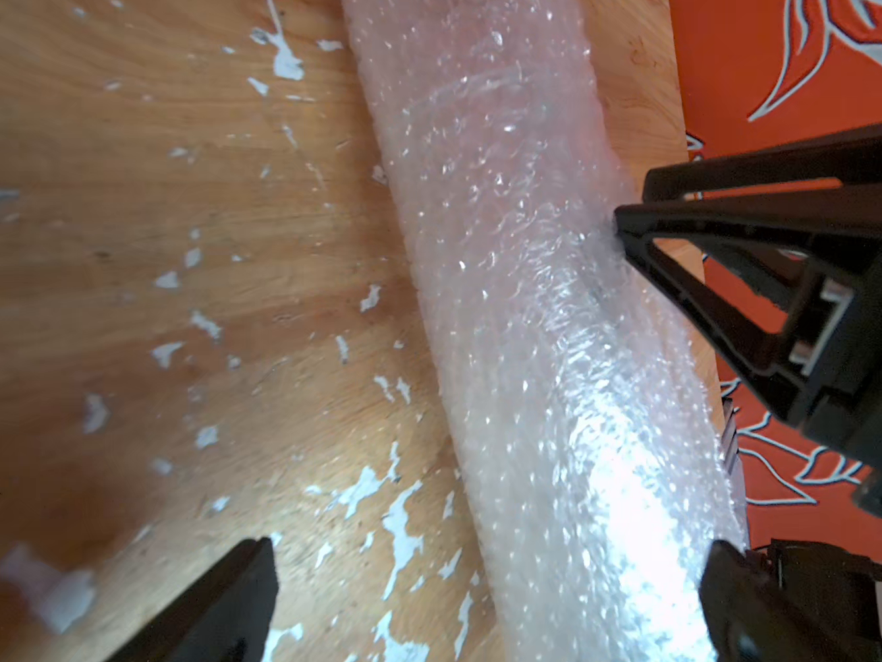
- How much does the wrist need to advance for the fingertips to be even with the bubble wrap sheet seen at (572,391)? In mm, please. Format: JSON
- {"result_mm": 61}
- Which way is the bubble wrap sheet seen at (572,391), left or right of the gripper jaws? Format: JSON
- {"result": "right"}
